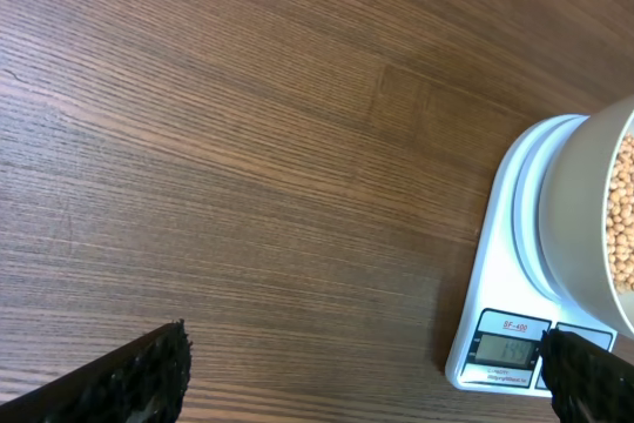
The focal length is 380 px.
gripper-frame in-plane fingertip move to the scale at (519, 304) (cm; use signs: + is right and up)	[10.2, -10.5]
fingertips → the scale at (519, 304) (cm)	20.4
